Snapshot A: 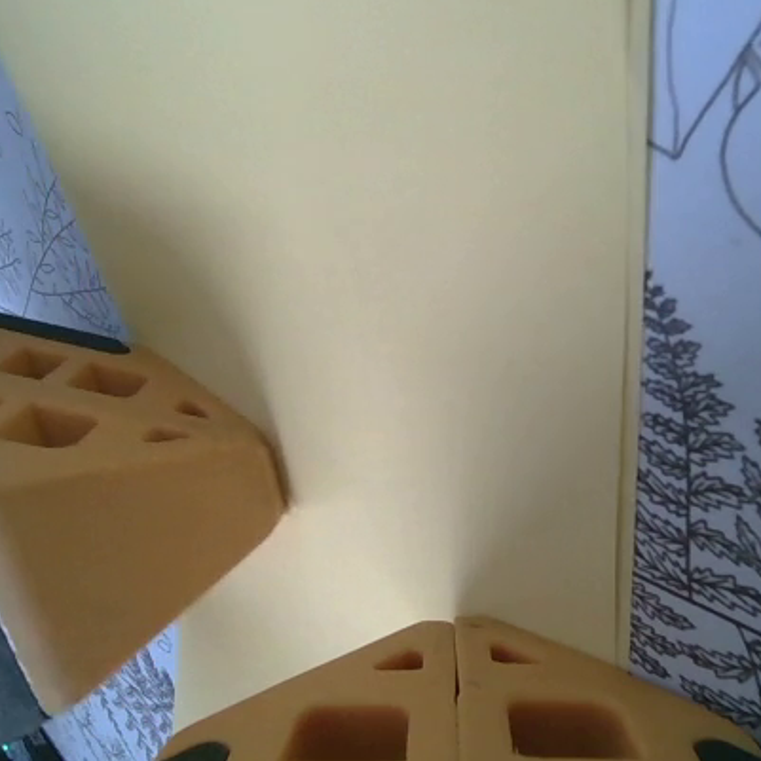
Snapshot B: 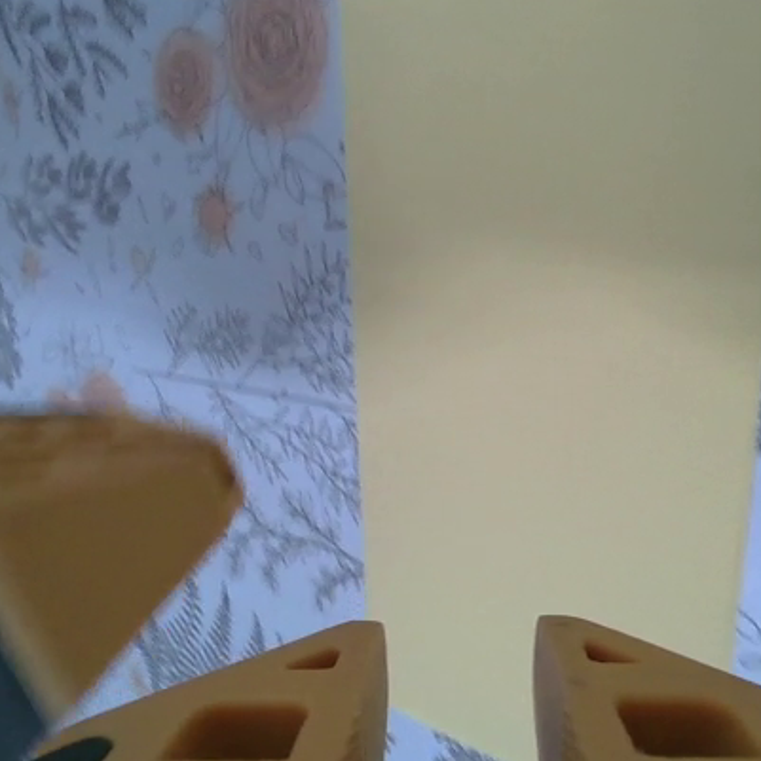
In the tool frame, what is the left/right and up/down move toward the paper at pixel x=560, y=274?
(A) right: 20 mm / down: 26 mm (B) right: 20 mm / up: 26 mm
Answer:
(B) right: 20 mm / up: 26 mm
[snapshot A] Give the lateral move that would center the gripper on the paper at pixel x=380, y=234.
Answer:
left: 9 mm
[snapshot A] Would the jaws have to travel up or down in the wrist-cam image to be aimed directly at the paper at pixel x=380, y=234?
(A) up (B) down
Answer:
(A) up
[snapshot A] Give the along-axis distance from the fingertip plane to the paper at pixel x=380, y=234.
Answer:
9 mm
